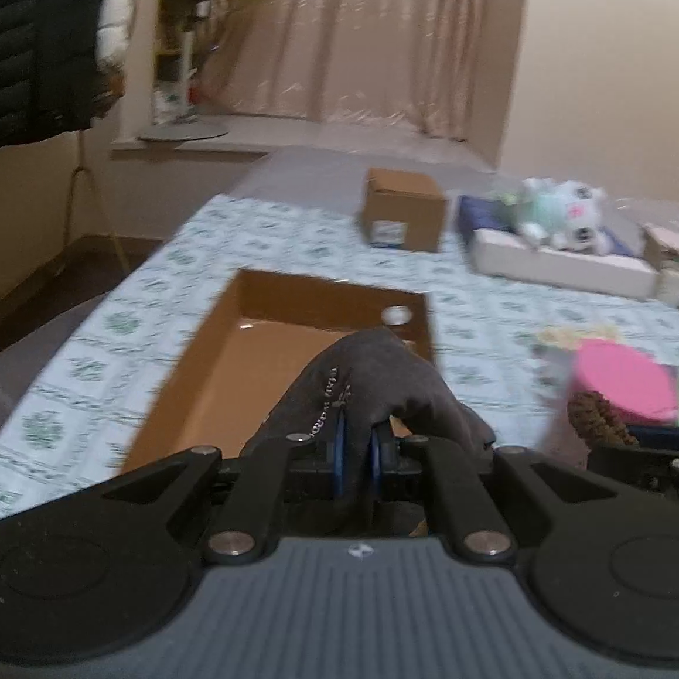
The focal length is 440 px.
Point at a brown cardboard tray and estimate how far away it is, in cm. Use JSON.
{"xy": [269, 323], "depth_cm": 49.8}
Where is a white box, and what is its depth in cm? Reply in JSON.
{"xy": [500, 253], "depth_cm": 68.3}
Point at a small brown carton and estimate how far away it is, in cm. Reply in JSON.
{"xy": [405, 206], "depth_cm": 70.7}
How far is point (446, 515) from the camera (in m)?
0.07
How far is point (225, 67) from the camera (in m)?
1.96
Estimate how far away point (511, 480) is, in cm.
8.1
